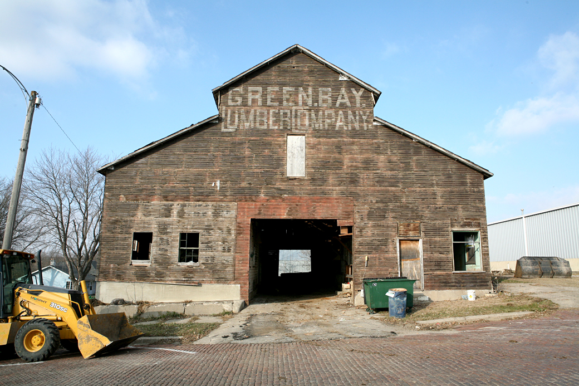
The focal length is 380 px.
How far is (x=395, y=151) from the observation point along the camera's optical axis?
1681 centimetres

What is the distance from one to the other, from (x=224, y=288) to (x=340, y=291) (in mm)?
7079

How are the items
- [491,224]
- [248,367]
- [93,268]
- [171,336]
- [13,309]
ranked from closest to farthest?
[248,367] → [13,309] → [171,336] → [491,224] → [93,268]

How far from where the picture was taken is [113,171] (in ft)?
53.9

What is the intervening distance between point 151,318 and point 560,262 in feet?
76.1

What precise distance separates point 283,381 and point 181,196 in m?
11.2

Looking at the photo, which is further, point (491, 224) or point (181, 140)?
point (491, 224)

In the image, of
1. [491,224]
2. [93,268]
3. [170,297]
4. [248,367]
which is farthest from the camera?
[93,268]

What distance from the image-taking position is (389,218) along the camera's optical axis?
16.3 metres

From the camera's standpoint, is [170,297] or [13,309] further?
[170,297]

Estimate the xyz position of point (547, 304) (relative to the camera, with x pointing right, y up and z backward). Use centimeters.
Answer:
(950, -410, -1383)

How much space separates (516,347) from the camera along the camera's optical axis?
835 cm

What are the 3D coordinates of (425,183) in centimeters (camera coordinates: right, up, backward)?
(603, 42, -1662)

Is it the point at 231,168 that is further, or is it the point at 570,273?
the point at 570,273

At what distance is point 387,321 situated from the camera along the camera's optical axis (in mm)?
12719

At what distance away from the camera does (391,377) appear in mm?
6465

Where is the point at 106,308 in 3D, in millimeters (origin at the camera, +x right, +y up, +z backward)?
(-7339, -4647, -15070)

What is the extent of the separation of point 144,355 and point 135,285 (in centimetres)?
737

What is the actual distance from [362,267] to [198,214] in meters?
7.37

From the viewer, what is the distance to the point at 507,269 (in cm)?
3173

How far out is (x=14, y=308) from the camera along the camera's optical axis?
30.6ft

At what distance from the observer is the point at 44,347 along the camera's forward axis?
8539 mm

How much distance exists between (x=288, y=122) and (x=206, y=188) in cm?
468
